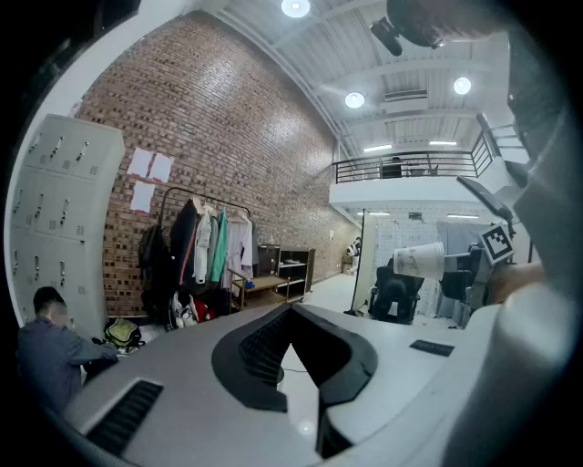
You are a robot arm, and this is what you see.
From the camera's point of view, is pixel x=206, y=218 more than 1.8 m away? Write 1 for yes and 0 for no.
0

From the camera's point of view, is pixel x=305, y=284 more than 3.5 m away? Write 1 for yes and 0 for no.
0

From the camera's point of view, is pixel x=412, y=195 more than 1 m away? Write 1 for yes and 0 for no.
1

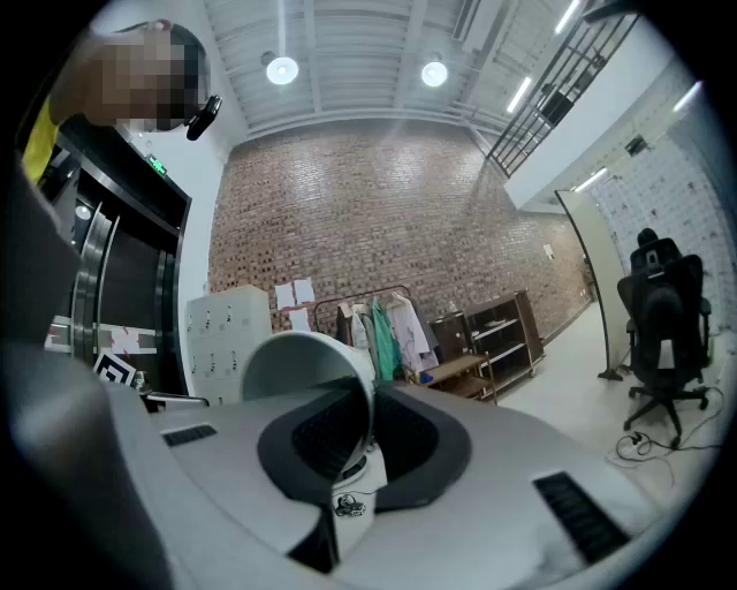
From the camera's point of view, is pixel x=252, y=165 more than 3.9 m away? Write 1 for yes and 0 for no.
0

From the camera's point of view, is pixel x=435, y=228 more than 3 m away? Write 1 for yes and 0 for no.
0

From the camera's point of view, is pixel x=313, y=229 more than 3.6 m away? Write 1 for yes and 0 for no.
0

